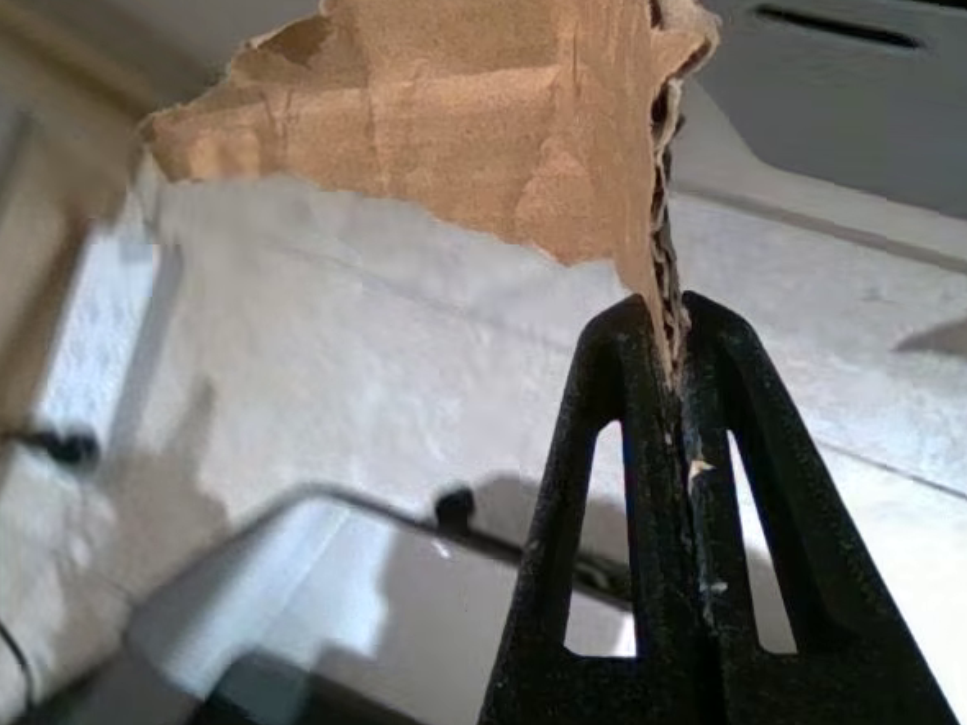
To look directly at the white power strip, should a person sharing the camera's viewpoint turn right or left? -> left
Relative to the white power strip, is steering to the right a move away from or toward it? -> away from
